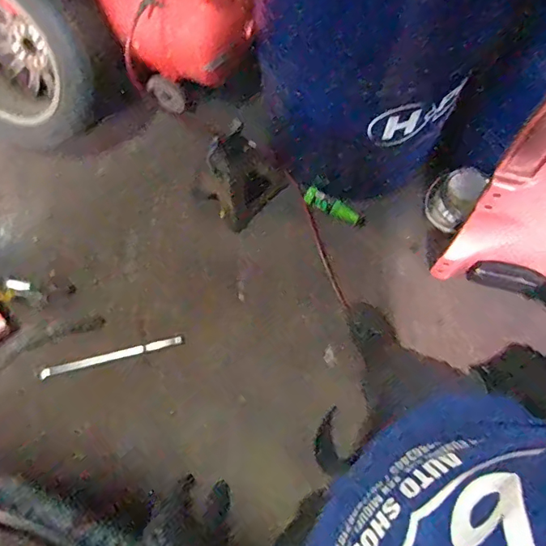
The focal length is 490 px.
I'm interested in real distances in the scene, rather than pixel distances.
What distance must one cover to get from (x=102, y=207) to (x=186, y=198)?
0.275m

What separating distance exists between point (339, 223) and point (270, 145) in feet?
1.048

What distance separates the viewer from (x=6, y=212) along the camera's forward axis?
1.589m

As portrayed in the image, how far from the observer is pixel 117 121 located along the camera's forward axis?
1561 millimetres

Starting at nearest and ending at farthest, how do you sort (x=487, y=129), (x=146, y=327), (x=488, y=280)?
(x=487, y=129) < (x=488, y=280) < (x=146, y=327)

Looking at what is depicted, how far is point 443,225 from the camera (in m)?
1.337

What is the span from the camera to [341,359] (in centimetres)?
141.8

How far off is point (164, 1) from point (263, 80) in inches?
13.11

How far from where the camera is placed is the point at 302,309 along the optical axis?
1465 mm

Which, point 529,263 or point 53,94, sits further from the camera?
point 53,94

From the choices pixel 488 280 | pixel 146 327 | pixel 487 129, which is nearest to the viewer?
pixel 487 129

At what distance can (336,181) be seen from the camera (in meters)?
1.467

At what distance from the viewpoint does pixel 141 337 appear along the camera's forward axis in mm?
1499

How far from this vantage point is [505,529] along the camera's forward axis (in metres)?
0.257

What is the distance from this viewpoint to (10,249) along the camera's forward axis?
155.3cm

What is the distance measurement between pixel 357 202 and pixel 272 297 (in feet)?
1.278

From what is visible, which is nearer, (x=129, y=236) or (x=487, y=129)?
(x=487, y=129)

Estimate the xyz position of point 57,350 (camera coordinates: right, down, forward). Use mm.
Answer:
(-634, 223, 1482)

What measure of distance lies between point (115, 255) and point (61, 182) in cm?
32.8

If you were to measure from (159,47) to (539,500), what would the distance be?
142.5cm

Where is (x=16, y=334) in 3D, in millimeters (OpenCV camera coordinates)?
(-748, 174, 1473)

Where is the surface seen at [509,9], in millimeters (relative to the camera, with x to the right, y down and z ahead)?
(487, -544, 949)

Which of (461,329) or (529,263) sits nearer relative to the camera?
(529,263)
